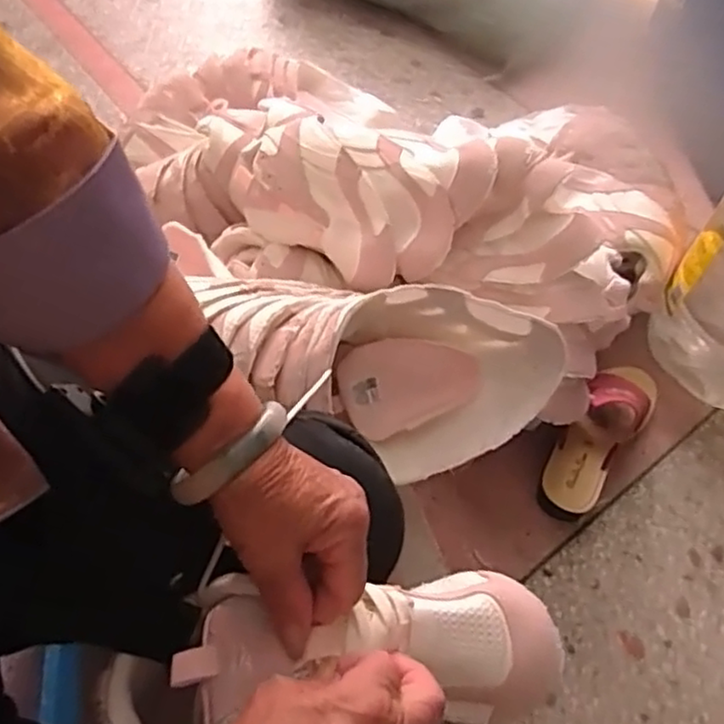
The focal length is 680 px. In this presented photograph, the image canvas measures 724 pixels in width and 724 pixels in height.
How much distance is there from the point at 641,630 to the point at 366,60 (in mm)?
1021

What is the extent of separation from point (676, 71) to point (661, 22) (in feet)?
0.518

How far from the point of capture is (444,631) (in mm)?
364

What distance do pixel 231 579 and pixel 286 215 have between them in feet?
1.462

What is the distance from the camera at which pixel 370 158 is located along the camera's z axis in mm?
694

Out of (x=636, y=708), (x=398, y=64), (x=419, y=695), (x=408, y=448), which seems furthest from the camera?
(x=398, y=64)

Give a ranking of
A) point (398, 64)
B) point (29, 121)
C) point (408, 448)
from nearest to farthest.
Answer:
1. point (29, 121)
2. point (408, 448)
3. point (398, 64)

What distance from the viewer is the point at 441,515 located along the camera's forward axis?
0.759 meters

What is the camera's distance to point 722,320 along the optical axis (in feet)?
2.634

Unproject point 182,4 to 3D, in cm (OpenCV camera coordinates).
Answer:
(-35.5, -70.6, 134.3)

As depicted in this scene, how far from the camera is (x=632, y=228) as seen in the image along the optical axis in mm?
839

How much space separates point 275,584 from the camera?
0.326 m

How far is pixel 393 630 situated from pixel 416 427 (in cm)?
25.7

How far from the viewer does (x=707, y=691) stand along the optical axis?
679 mm

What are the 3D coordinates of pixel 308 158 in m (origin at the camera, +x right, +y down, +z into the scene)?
(-0.054, -0.207, 0.691)

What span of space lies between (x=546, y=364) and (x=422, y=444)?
0.128m

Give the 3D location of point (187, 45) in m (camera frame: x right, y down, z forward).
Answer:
(-0.332, -0.601, 1.292)

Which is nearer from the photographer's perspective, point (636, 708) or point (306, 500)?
point (306, 500)

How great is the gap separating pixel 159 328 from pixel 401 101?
0.989 m

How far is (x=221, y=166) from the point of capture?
32.60 inches

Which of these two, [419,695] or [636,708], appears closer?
[419,695]

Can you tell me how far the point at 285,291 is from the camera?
61.5 cm

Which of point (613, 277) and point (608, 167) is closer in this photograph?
point (613, 277)
